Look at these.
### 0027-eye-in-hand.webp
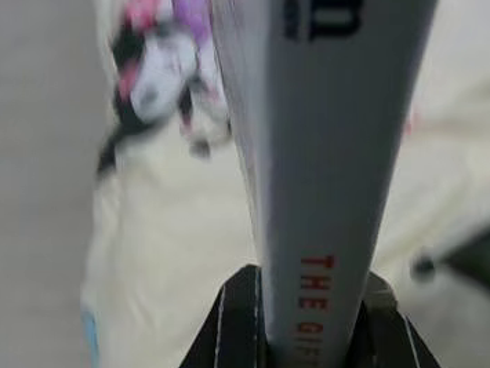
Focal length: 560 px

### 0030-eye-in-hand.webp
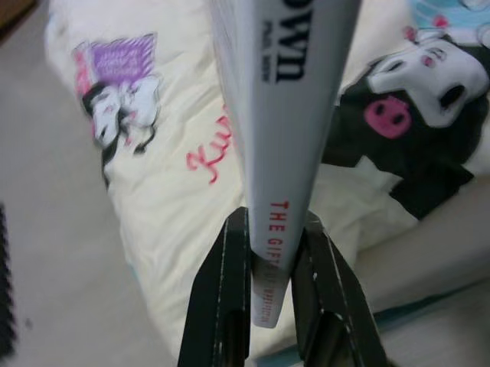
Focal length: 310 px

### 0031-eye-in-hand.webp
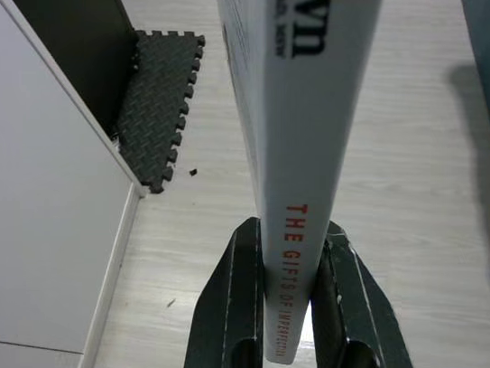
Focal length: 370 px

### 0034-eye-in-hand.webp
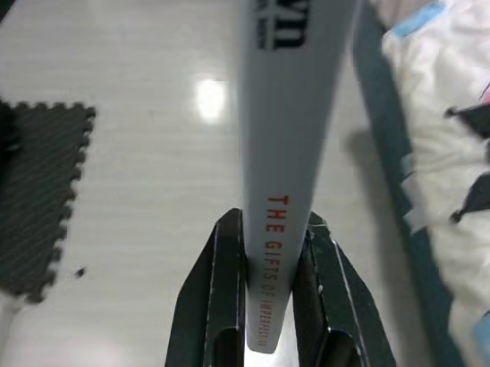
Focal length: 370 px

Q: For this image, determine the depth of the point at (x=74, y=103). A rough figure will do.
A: 107 cm
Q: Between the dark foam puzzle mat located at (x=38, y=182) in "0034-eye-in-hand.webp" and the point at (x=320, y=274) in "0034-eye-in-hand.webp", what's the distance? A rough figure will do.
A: 100 cm
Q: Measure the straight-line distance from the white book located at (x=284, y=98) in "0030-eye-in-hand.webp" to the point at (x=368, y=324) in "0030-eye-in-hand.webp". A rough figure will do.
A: 5 cm
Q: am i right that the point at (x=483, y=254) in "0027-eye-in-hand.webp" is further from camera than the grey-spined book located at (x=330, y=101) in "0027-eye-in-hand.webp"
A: Yes
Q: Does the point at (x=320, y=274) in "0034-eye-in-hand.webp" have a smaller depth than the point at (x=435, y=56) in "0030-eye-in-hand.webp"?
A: Yes
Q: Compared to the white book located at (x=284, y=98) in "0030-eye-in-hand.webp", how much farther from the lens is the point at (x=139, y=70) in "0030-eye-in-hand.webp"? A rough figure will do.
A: 36 cm
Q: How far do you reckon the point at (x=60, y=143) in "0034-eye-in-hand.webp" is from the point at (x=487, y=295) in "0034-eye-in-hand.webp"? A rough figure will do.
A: 99 cm
